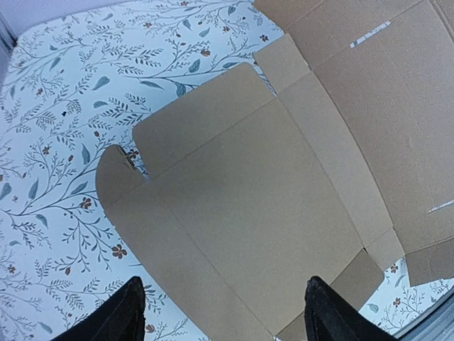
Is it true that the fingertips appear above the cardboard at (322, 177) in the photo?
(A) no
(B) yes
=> (A)
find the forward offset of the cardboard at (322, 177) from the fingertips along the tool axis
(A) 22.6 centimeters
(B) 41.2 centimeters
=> (A)
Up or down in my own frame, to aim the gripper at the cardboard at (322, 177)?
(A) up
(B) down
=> (B)
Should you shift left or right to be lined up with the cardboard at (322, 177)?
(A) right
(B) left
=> (A)
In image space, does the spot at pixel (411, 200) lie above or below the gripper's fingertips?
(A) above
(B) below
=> (A)
